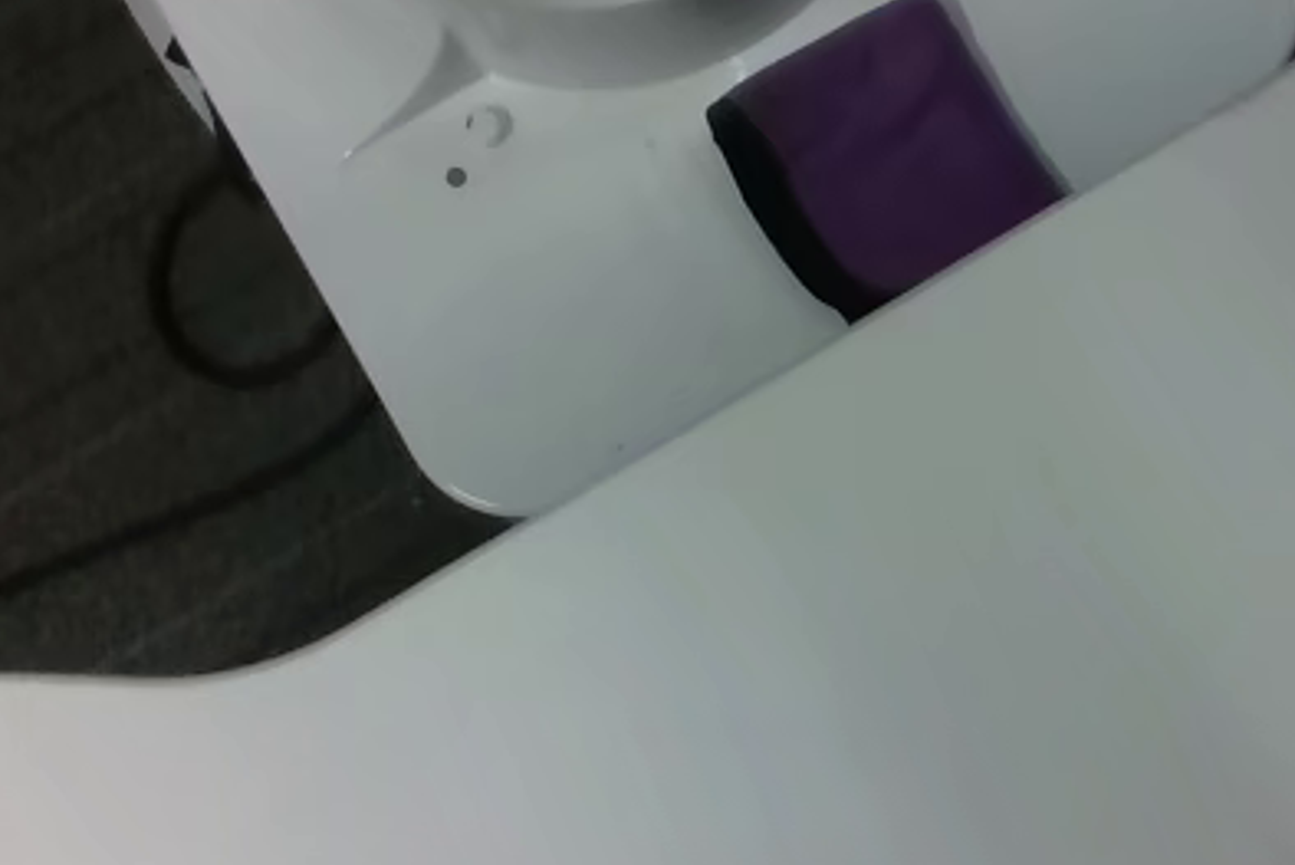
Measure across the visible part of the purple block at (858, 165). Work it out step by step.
True span ≈ 10.4 cm
Edge pixels: (763, 223), (994, 84)
Span in the image = √((994 − 763)² + (223 − 84)²) = 270 px
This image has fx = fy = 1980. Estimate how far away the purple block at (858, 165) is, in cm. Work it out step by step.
Distance from the camera = focal length × true span ÷ span in the image = 1980 × 10.4 ÷ 270 = 76.3 cm
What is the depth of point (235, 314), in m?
1.105
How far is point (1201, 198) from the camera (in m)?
0.257
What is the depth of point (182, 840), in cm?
25.8
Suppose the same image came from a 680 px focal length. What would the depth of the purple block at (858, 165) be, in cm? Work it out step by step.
Distance from the camera = focal length × true span ÷ span in the image = 680 × 10.4 ÷ 270 = 26.2 cm
